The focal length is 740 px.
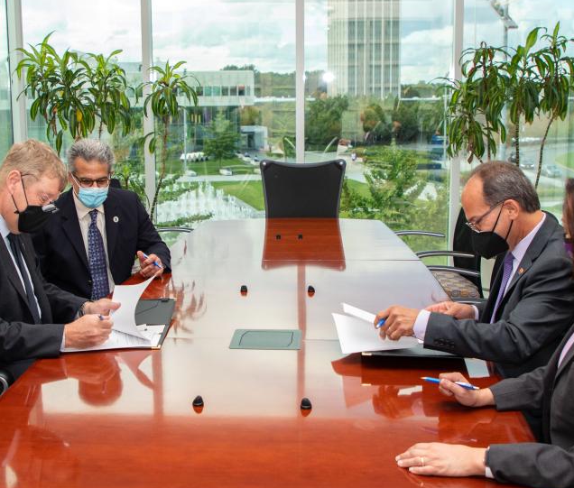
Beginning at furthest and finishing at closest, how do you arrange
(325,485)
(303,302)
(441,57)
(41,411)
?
(441,57)
(303,302)
(41,411)
(325,485)

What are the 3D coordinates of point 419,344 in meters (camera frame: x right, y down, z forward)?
(0.43, 0.33, 2.39)

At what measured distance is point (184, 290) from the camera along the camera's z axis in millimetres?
3303

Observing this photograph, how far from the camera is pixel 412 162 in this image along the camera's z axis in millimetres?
7579

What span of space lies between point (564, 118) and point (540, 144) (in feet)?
1.33

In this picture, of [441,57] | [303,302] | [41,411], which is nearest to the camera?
[41,411]

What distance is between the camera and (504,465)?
5.03 ft

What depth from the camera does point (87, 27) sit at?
7.65m

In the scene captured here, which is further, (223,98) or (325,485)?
(223,98)

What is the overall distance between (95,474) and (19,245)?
4.74 feet

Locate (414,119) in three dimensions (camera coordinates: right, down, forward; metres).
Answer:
(1.30, -1.27, 7.47)

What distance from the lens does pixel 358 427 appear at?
1.81 meters

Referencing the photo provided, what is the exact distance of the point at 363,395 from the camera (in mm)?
2022

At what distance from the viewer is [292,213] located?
6.10m

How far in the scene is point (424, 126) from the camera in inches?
294

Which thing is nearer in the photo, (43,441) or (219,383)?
(43,441)

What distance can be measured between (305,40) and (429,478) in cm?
646

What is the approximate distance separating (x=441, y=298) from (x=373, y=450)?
1530mm

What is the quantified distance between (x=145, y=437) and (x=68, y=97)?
576cm

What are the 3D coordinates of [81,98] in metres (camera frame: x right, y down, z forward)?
(-2.00, -1.42, 7.20)

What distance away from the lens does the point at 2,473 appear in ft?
5.16

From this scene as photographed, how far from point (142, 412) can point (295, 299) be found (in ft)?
4.26
